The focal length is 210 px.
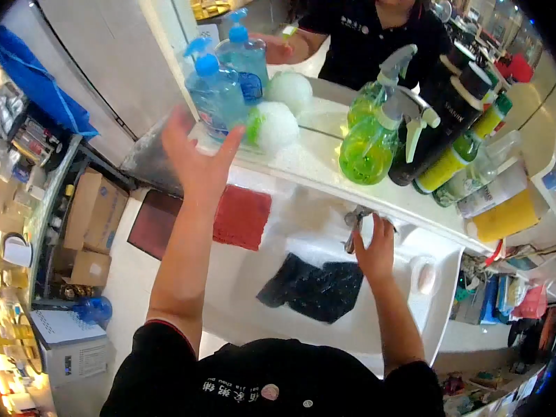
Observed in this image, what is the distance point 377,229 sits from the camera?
1.331ft

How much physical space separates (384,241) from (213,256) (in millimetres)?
406

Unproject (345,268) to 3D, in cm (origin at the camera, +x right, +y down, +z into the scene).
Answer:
(22.6, 19.6, 66.3)

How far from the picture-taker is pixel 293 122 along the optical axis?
313 mm

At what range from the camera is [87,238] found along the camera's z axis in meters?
1.170

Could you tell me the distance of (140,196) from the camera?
1492mm

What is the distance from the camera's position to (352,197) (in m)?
0.353

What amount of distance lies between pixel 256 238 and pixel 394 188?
0.359 meters

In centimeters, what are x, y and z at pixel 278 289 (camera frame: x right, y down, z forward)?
(0.3, 24.7, 62.7)

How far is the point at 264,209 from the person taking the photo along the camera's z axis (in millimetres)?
568

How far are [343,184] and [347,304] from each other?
0.465 m

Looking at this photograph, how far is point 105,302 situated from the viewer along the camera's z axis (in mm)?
1204

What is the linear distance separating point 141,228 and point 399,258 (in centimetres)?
175.5

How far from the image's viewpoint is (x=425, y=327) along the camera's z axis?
1.534 ft

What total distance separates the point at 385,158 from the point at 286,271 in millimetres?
462

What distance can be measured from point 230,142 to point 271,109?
0.298 ft

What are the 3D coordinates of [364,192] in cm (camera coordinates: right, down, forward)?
(14.6, -2.8, 34.1)

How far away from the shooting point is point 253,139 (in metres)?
0.309
